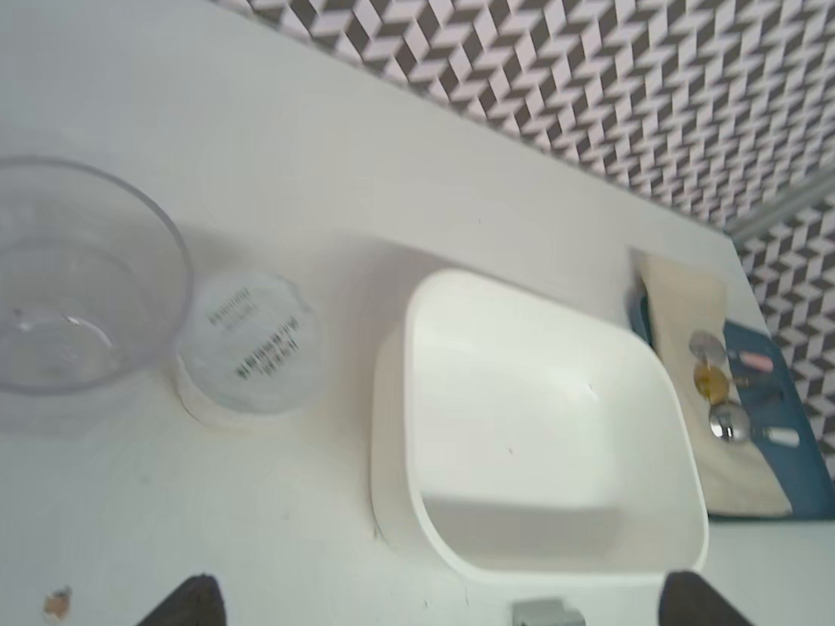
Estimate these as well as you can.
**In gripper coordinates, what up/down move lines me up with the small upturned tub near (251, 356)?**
down 4.6 centimetres

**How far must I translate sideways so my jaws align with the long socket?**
right 9.0 centimetres

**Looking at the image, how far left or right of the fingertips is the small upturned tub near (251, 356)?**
left 7.2 centimetres

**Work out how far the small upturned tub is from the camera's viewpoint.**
23.8 centimetres

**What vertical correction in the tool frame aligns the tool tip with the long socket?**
down 23.1 centimetres

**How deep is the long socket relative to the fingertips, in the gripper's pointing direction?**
13.5 centimetres

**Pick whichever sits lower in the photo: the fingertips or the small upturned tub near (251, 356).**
the fingertips

